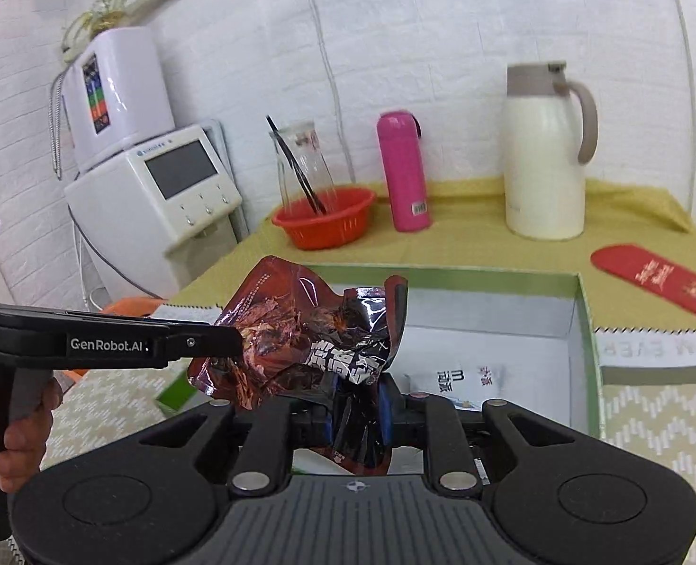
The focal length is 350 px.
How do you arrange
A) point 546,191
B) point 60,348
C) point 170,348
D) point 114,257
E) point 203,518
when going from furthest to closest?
point 114,257 → point 546,191 → point 170,348 → point 60,348 → point 203,518

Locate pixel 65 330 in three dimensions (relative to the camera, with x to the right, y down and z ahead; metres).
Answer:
(-0.100, 0.016, 0.094)

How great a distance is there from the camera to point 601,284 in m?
0.334

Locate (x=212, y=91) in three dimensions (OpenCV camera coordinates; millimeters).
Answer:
(-313, -441, 682)

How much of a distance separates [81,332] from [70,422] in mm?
356

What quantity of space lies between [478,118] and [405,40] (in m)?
0.186

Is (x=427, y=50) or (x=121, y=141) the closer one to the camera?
(x=427, y=50)

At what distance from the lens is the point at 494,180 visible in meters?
0.560

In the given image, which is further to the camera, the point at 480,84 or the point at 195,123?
the point at 195,123

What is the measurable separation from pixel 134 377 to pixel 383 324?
361 mm

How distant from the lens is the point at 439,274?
0.304 metres

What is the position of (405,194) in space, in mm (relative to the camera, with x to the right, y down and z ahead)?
(93, -143, 557)

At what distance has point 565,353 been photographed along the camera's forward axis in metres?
0.260

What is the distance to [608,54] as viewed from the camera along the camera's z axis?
362 mm

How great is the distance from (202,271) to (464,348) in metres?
0.636

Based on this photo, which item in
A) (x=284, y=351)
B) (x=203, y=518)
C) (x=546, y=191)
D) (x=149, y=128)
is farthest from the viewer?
(x=149, y=128)

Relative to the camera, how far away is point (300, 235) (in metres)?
0.571

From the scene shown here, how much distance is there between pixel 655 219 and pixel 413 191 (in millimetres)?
435

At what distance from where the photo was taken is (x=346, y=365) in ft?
0.493

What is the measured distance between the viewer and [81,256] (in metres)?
0.835

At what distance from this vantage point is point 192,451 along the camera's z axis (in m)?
0.061

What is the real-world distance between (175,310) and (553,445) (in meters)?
0.542

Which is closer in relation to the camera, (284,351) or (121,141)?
(284,351)
